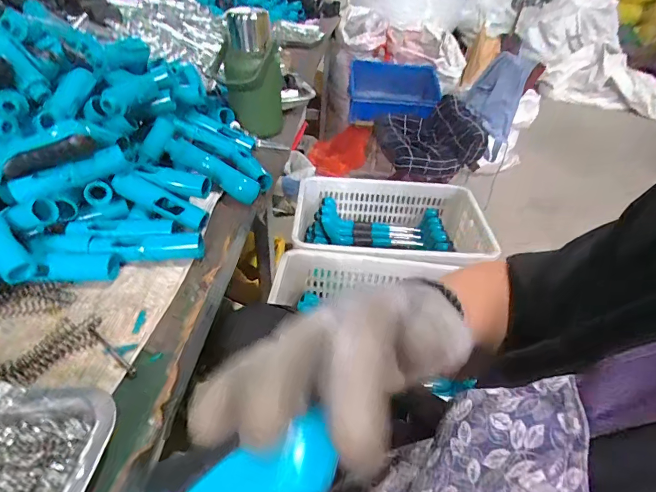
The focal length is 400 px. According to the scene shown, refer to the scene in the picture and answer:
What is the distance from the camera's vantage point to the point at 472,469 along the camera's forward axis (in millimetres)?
211

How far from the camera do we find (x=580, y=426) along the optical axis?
0.598 feet

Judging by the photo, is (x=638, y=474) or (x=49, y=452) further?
(x=49, y=452)

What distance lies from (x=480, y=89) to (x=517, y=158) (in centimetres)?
81.5

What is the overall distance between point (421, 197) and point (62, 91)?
3.227 feet

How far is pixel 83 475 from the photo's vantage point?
0.847 ft

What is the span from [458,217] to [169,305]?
101.6cm

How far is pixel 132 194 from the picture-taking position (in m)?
0.497

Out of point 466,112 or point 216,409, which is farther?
point 466,112

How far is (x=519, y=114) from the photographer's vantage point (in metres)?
1.739

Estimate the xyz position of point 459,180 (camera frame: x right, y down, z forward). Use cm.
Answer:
(60.5, -30.1, 182.7)

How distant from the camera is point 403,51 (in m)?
1.825

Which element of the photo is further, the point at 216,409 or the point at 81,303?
the point at 81,303

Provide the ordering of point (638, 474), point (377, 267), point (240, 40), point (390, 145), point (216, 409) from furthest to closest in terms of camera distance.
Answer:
1. point (390, 145)
2. point (377, 267)
3. point (240, 40)
4. point (638, 474)
5. point (216, 409)

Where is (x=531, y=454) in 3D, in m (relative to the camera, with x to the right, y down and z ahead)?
(0.099, 0.102, 0.194)

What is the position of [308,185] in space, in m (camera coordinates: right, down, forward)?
(-0.060, -0.185, 1.210)

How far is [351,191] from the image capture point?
124.1cm

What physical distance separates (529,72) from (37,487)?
1.393m

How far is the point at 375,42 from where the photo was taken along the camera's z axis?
176.4 centimetres

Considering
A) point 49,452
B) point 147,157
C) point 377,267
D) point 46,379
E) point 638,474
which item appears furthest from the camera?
point 377,267

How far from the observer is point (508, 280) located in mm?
349

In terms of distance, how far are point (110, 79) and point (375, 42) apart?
148.2 centimetres

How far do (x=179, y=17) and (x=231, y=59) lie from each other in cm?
64.8
